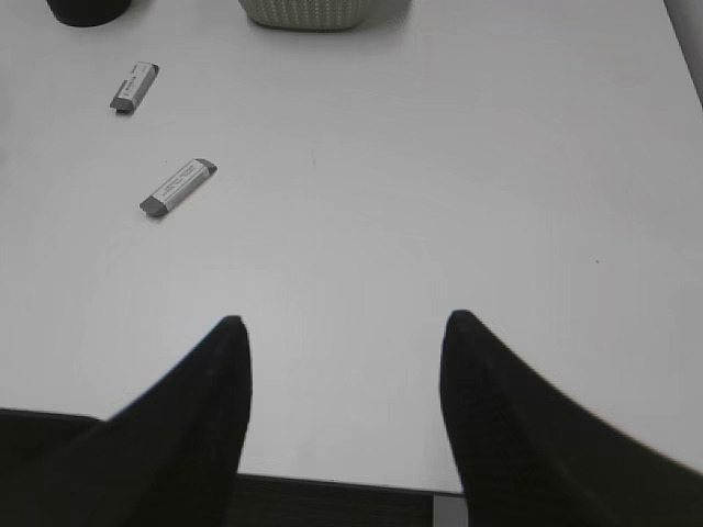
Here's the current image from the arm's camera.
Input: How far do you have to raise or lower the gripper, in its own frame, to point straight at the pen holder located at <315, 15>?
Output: Up 2.3 inches
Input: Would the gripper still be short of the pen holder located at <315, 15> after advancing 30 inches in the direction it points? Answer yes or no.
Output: No
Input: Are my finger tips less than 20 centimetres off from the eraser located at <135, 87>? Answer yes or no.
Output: No
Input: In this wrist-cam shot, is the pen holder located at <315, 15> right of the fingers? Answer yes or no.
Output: No
